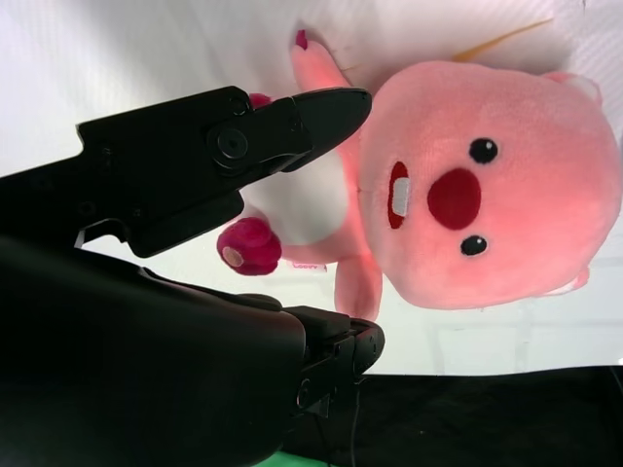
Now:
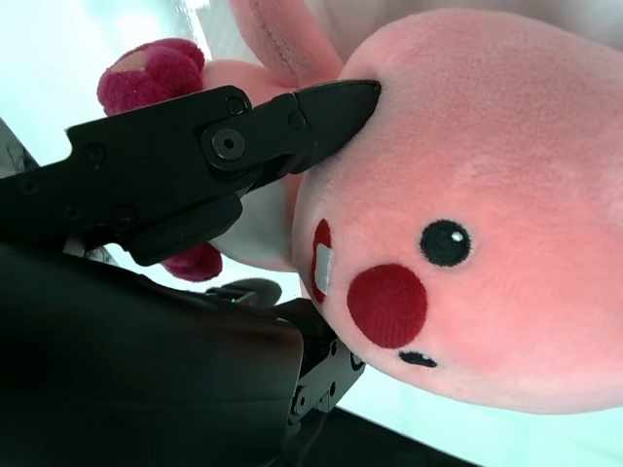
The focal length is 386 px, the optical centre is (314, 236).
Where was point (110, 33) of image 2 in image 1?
hidden
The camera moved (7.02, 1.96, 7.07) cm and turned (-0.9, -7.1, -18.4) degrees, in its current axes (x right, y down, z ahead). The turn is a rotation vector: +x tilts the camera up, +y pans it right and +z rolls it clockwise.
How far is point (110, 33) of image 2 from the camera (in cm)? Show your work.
Same point in image 1: hidden, so can't triangulate
Depth ≈ 19.3 cm
